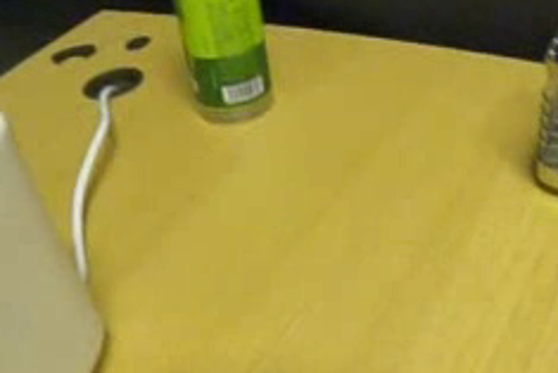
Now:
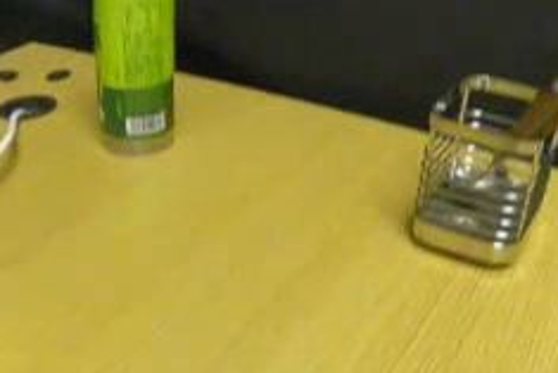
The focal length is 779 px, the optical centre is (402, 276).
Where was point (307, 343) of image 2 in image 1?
[454, 312]
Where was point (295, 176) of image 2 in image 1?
[409, 128]
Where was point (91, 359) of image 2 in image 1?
[239, 354]
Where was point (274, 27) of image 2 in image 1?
out of view
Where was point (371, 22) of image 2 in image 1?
out of view
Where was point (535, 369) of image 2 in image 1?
out of view
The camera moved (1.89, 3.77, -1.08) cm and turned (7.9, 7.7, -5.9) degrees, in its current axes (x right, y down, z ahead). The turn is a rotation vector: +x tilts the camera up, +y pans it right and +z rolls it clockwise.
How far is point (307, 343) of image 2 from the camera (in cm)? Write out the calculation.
In image 1: (454, 312)
Lens distortion: too large to triangulate
Depth by eye ≈ 42.2 cm
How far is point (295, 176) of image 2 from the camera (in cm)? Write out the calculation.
In image 1: (409, 128)
Lens distortion: too large to triangulate
Depth by eye ≈ 58.5 cm
